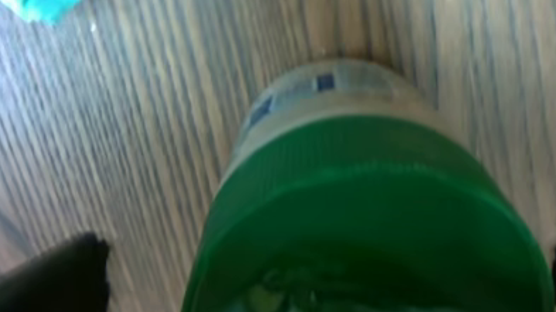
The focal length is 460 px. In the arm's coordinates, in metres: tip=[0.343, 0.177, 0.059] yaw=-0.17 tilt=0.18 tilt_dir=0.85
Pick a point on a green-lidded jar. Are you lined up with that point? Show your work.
Green-lidded jar: at (368, 250)
Going straight down, the gripper lands at: (340, 259)
Offset right in the image ≈ 0.003 m
Offset up in the image ≈ 0.014 m
Image right, in the arm's axes = (cos(yaw), sin(yaw)) = (cos(-0.17), sin(-0.17)) = (0.986, -0.169)
Image up, in the arm's axes = (-sin(yaw), cos(yaw)) = (0.169, 0.986)
Move = offset right * image right + offset up * image up = 0.003 * (0.986, -0.169) + 0.014 * (0.169, 0.986) = (0.005, 0.013) m
New position = tip + move = (0.343, 0.177) + (0.005, 0.013) = (0.348, 0.190) m
Length of the move = sqrt(0.005^2 + 0.013^2) = 0.014 m
Lined up (within 0.02 m)? 0.014 < 0.02, so yes
